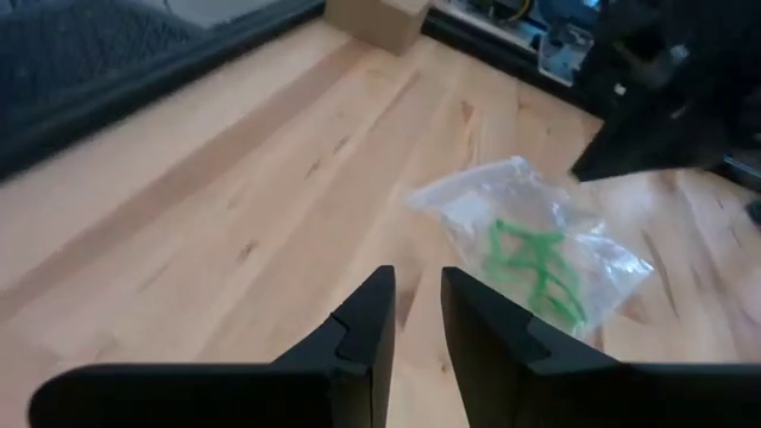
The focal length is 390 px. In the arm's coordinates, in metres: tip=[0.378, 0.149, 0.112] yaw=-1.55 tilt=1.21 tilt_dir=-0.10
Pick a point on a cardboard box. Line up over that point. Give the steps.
Cardboard box: pixel (382, 21)
Going straight down, the gripper lands at: (340, 424)
Error right in the image ≈ 0.000 m
Error up in the image ≈ 0.419 m
Image right, in the arm's axes = (cos(yaw), sin(yaw)) = (cos(-1.55), sin(-1.55)) = (0.021, -1.000)
Image up, in the arm's axes = (-sin(yaw), cos(yaw)) = (1.000, 0.021)
Move = error right * image right + error up * image up = 0.000 * (0.021, -1.000) + 0.419 * (1.000, 0.021) = (0.419, 0.009) m
Target = tip + move = (0.378, 0.149) + (0.419, 0.009) = (0.797, 0.158) m
Length of the move = sqrt(0.419^2 + 0.009^2) = 0.419 m
Lined up before moving (within 0.02 m)? 0.419 >= 0.02, so no
